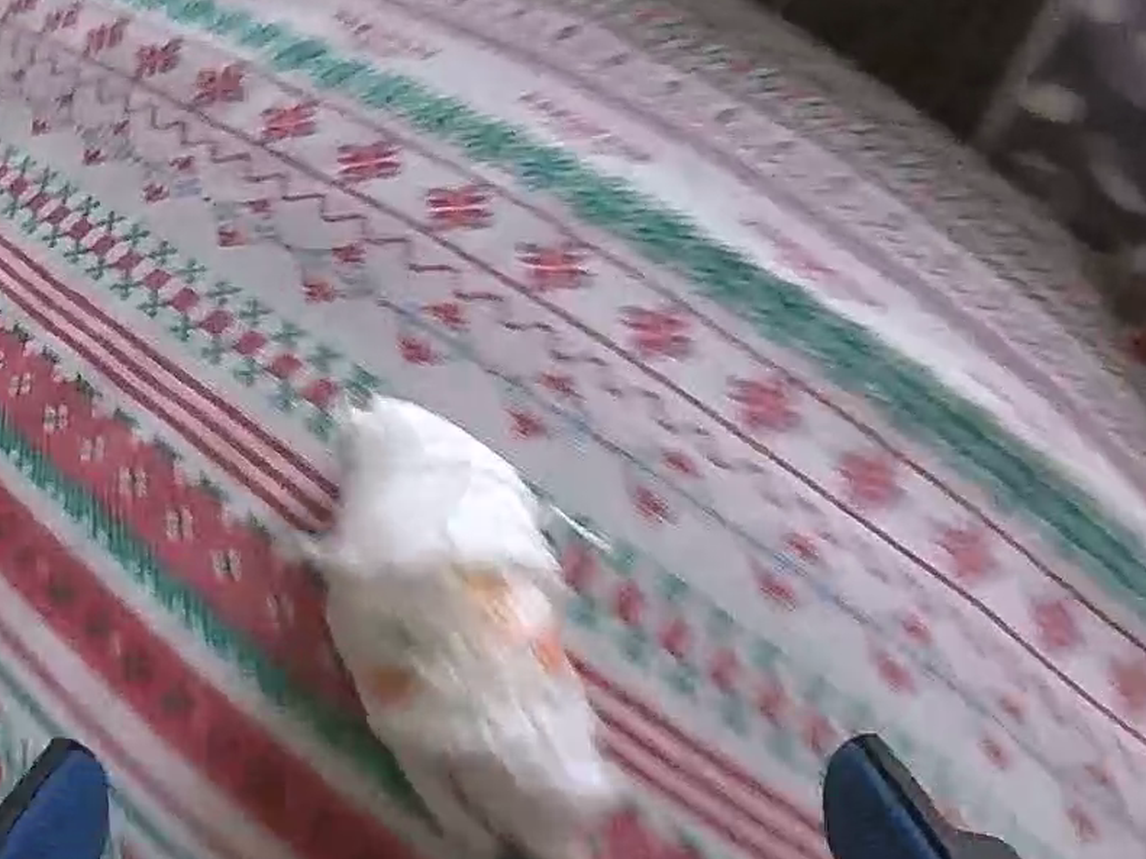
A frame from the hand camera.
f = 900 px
Tell me how far into the scene the white wad sits, measured from the camera.
A) 29.7 cm B) 62.9 cm C) 6.6 cm D) 14.0 cm
-> D
Determine whether the white wad is wider than 6 cm.
A) No B) Yes
-> A
What's the camera's distance to the bedspread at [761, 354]?
A) 13.0 cm B) 19.4 cm
-> B
